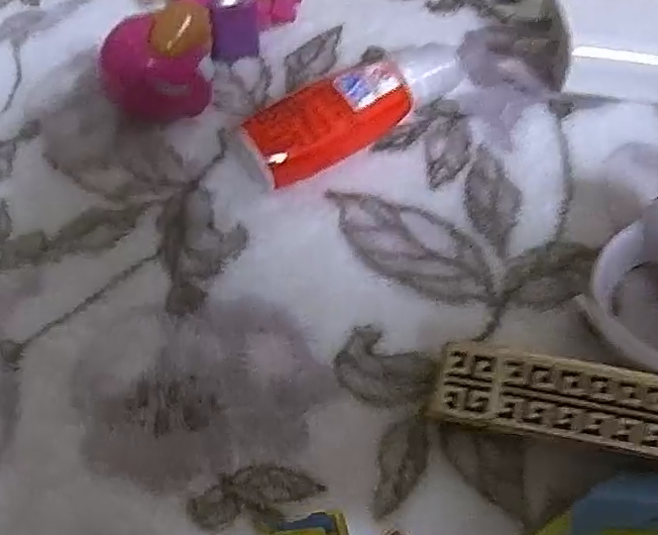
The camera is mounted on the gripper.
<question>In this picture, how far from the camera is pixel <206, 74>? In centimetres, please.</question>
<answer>21.2cm</answer>
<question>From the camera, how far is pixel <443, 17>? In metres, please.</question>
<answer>0.217m</answer>
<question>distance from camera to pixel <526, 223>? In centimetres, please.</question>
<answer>17.6cm</answer>
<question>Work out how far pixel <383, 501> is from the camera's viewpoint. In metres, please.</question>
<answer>0.146m</answer>
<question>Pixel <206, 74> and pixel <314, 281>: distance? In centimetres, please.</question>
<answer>9.4cm</answer>
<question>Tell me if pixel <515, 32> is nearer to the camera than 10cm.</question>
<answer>no</answer>
